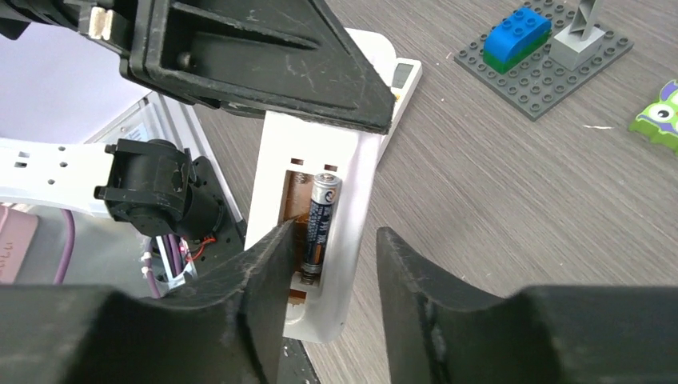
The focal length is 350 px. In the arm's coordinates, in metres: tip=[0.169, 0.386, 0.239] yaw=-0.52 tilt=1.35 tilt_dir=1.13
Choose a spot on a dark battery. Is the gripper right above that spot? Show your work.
Dark battery: at (321, 217)
Where the gripper would land: (333, 232)
Error right in the image ~ 0.002 m
Error up in the image ~ 0.000 m
Image right, in the arm's axes = (cos(yaw), sin(yaw)) = (cos(-0.52), sin(-0.52)) = (0.868, -0.497)
Image up, in the arm's axes = (-sin(yaw), cos(yaw)) = (0.497, 0.868)
Move = error right * image right + error up * image up = 0.002 * (0.868, -0.497) + 0.000 * (0.497, 0.868) = (0.002, -0.001) m
New position = tip + move = (0.169, 0.386) + (0.002, -0.001) = (0.171, 0.385) m
Distance to move = sqrt(0.002**2 + (-0.001)**2) = 0.002 m
Lined up (within 0.02 m)? 0.002 < 0.02, so yes
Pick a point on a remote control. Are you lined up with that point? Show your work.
Remote control: at (357, 181)
Where the gripper would land: (333, 232)
Error right in the image ~ 0.016 m
Error up in the image ~ 0.015 m
Image right, in the arm's axes = (cos(yaw), sin(yaw)) = (cos(-0.52), sin(-0.52)) = (0.868, -0.497)
Image up, in the arm's axes = (-sin(yaw), cos(yaw)) = (0.497, 0.868)
Move = error right * image right + error up * image up = 0.016 * (0.868, -0.497) + 0.015 * (0.497, 0.868) = (0.021, 0.005) m
New position = tip + move = (0.169, 0.386) + (0.021, 0.005) = (0.190, 0.391) m
Distance to move = sqrt(0.021**2 + 0.005**2) = 0.022 m
Lined up (within 0.02 m)? 0.022 >= 0.02, so no
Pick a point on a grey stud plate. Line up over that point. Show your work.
Grey stud plate: at (560, 88)
Where the gripper would land: (333, 232)
Error right in the image ~ 0.176 m
Error up in the image ~ 0.209 m
Image right, in the arm's axes = (cos(yaw), sin(yaw)) = (cos(-0.52), sin(-0.52)) = (0.868, -0.497)
Image up, in the arm's axes = (-sin(yaw), cos(yaw)) = (0.497, 0.868)
Move = error right * image right + error up * image up = 0.176 * (0.868, -0.497) + 0.209 * (0.497, 0.868) = (0.257, 0.094) m
New position = tip + move = (0.169, 0.386) + (0.257, 0.094) = (0.426, 0.480) m
Distance to move = sqrt(0.257**2 + 0.094**2) = 0.274 m
Lined up to begin with (within 0.02 m)? 0.274 >= 0.02, so no
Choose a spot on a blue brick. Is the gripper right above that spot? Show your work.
Blue brick: at (519, 36)
Where the gripper would land: (333, 232)
Error right in the image ~ 0.142 m
Error up in the image ~ 0.254 m
Image right, in the arm's axes = (cos(yaw), sin(yaw)) = (cos(-0.52), sin(-0.52)) = (0.868, -0.497)
Image up, in the arm's axes = (-sin(yaw), cos(yaw)) = (0.497, 0.868)
Move = error right * image right + error up * image up = 0.142 * (0.868, -0.497) + 0.254 * (0.497, 0.868) = (0.249, 0.150) m
New position = tip + move = (0.169, 0.386) + (0.249, 0.150) = (0.418, 0.536) m
Distance to move = sqrt(0.249**2 + 0.150**2) = 0.291 m
Lined up (within 0.02 m)? 0.291 >= 0.02, so no
